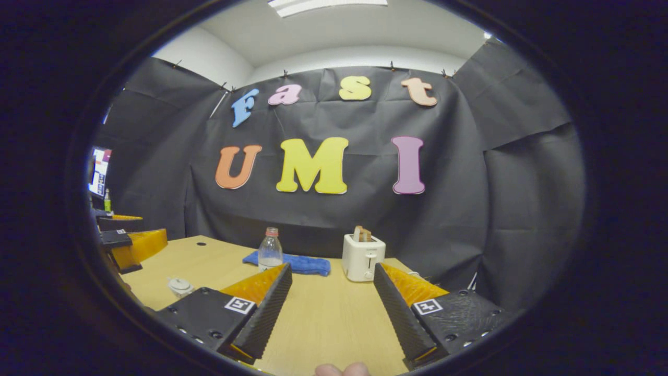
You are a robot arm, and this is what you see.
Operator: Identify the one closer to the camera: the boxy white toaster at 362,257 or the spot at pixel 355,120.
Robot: the boxy white toaster at 362,257
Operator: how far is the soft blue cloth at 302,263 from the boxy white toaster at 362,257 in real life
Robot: 261 mm
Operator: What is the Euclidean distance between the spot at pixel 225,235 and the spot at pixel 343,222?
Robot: 721 mm
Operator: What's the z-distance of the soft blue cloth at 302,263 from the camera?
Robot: 604 mm
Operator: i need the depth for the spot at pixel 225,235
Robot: 822 mm
